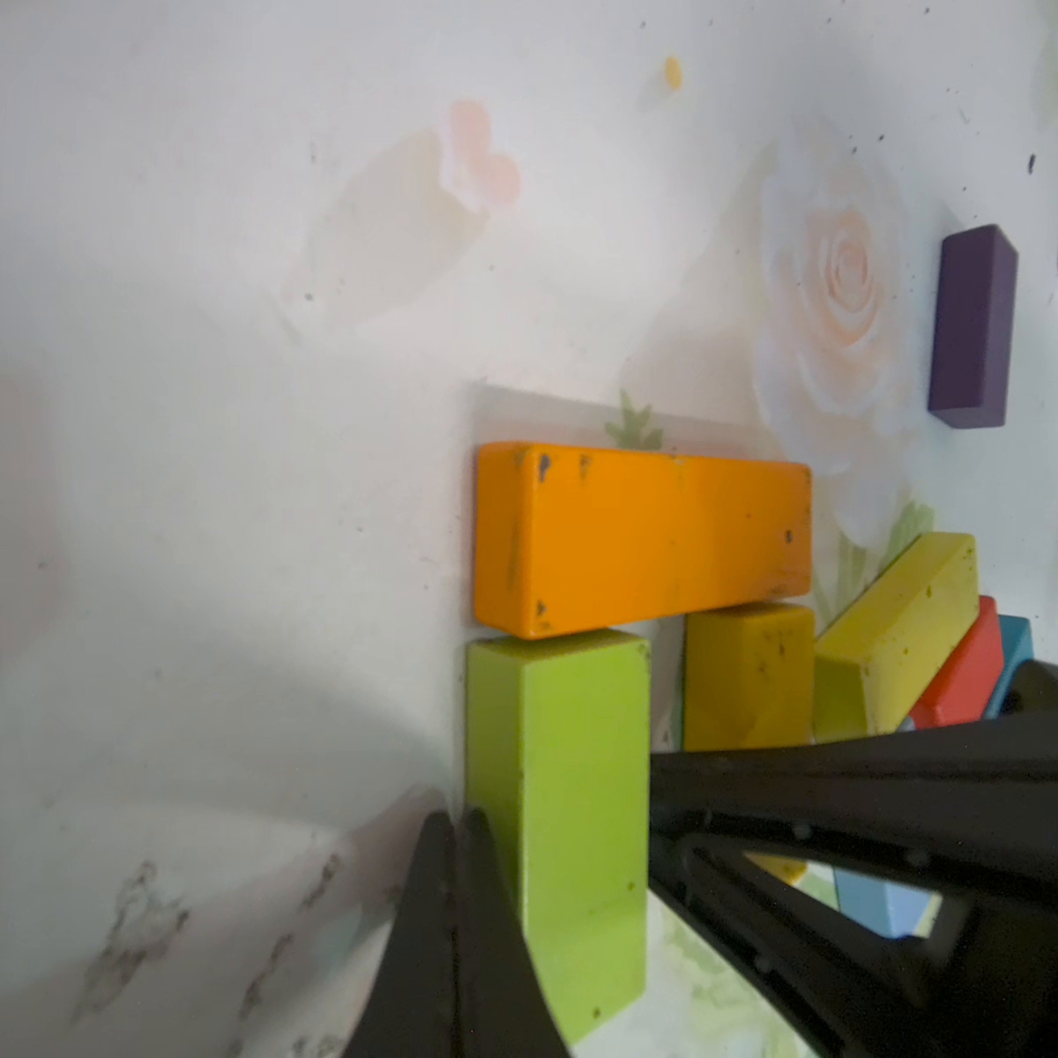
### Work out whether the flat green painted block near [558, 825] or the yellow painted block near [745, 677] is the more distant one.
yellow painted block

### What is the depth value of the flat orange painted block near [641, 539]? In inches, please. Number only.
4.0

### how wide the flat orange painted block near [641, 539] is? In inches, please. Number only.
1.1

